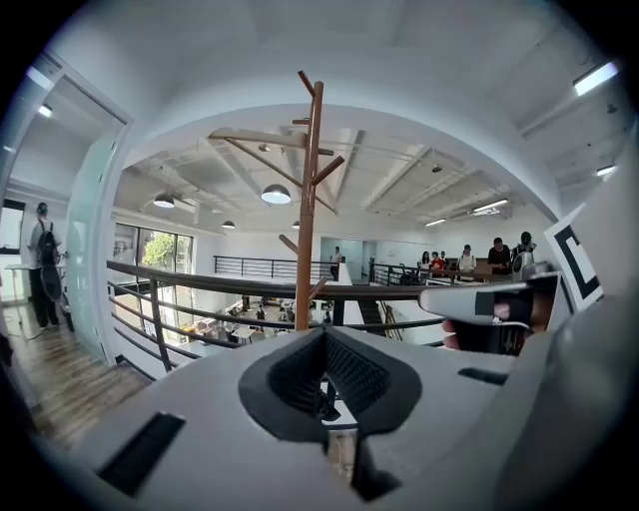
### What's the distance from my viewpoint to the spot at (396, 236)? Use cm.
Maybe 624.0 centimeters.

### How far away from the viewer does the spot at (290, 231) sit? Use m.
It's about 5.998 meters away.

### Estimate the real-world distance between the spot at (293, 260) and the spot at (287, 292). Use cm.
537.5 centimeters

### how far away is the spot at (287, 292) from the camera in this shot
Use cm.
76.2 centimeters, roughly.

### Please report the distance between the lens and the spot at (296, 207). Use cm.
I'd estimate 586.1 centimeters.

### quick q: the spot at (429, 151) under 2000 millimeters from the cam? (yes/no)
No.

